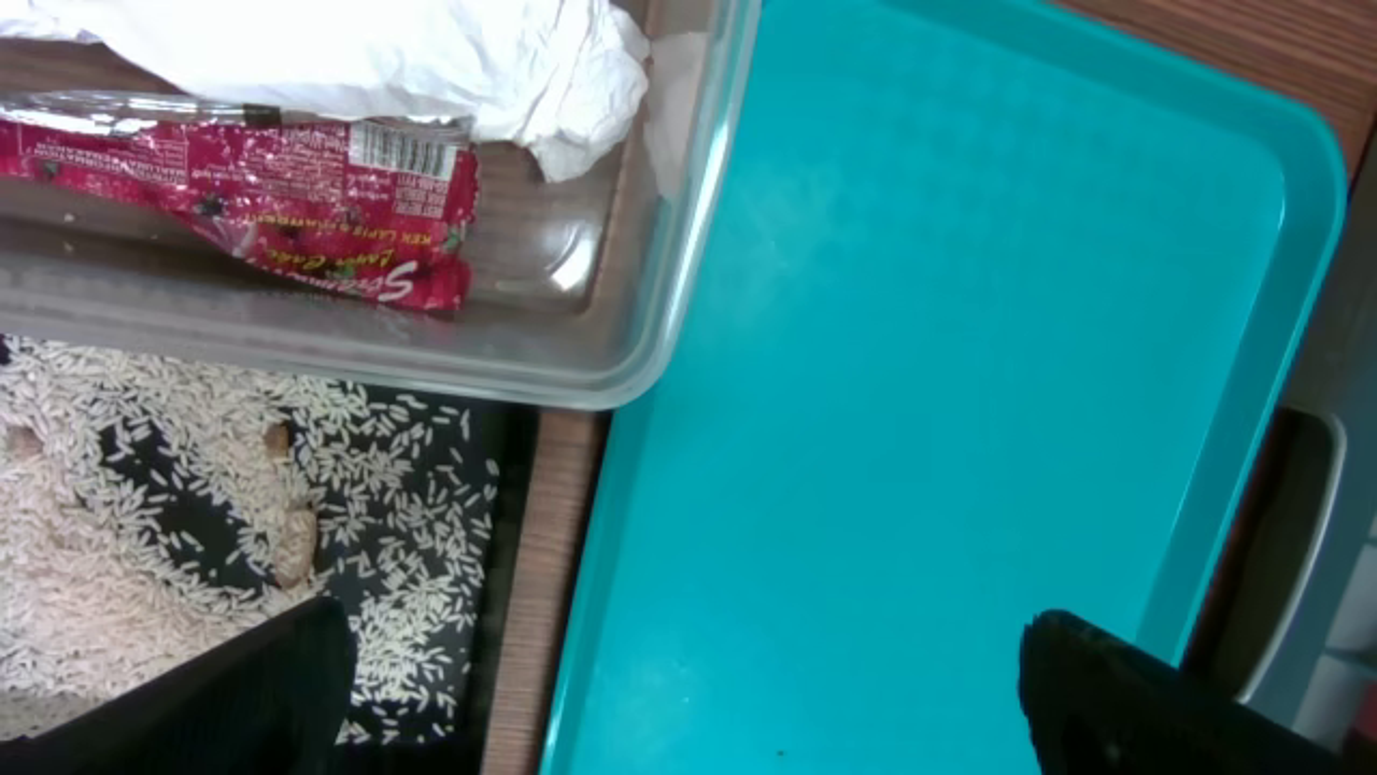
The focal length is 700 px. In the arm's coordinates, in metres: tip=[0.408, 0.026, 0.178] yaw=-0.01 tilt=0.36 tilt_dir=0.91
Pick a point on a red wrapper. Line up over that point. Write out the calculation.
Red wrapper: pixel (332, 201)
Going straight down, the gripper lands at: (585, 397)
Error right in the picture ≈ -0.083 m
Error up in the picture ≈ 0.070 m
Picture right, in the arm's axes = (cos(yaw), sin(yaw)) = (cos(-0.01), sin(-0.01)) = (1.000, -0.010)
Picture up, in the arm's axes = (-sin(yaw), cos(yaw)) = (0.010, 1.000)
Move = error right * picture right + error up * picture up = -0.083 * (1.000, -0.010) + 0.070 * (0.010, 1.000) = (-0.082, 0.071) m
Goal = tip + move = (0.408, 0.026) + (-0.082, 0.071) = (0.326, 0.097) m
Length of the move = sqrt((-0.082)^2 + 0.071^2) = 0.108 m
Lined up before the move (within 0.02 m)? 0.108 >= 0.02, so no
